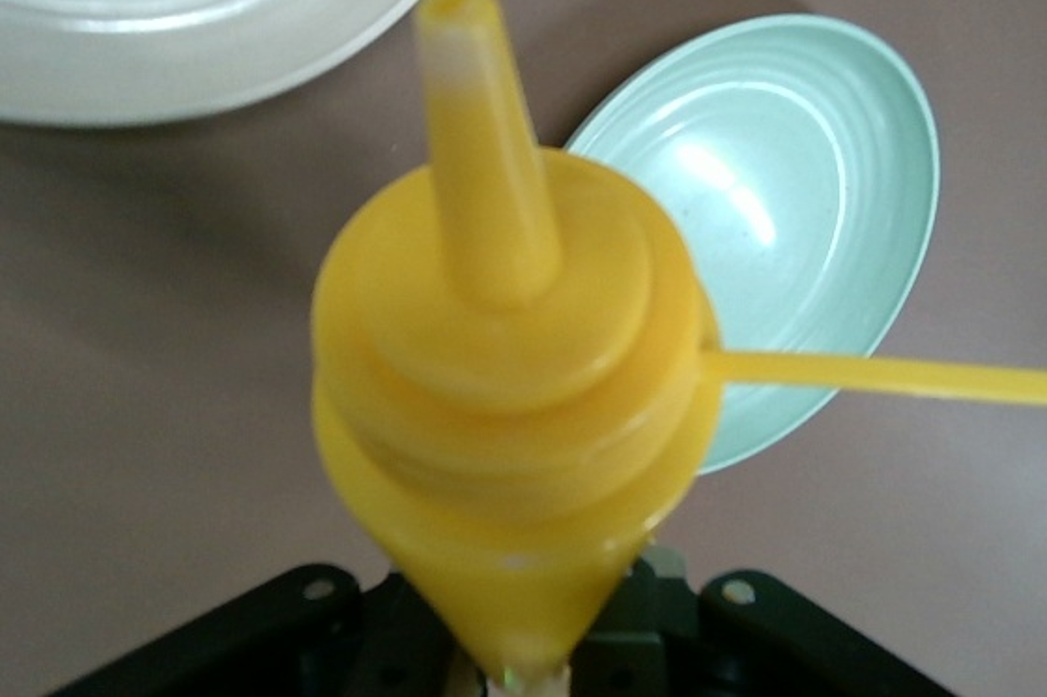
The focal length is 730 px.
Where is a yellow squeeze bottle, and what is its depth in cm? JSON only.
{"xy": [516, 408], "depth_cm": 7.8}
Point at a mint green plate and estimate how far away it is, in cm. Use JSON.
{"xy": [778, 131], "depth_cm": 28.7}
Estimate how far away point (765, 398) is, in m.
0.344
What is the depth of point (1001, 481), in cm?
54.5
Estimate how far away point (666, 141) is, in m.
0.263
